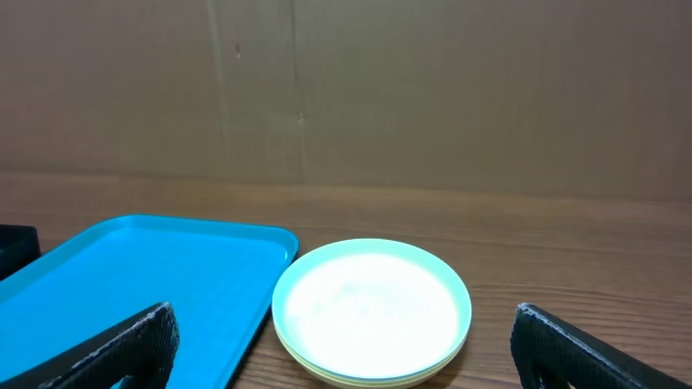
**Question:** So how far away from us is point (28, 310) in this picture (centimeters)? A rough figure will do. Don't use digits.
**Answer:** Thirty-six centimetres.

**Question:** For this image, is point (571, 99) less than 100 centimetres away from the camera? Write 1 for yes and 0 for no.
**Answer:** 1

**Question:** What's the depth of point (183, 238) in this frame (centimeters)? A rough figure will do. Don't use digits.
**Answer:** Forty-eight centimetres.

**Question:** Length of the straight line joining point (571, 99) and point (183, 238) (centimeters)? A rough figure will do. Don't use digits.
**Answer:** Sixty centimetres.

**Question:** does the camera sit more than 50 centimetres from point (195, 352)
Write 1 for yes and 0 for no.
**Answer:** 0

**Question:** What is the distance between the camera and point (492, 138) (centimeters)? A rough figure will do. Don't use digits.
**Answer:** Fifty-seven centimetres.

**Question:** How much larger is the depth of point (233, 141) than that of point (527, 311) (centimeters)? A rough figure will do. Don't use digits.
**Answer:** Fifty-six centimetres.

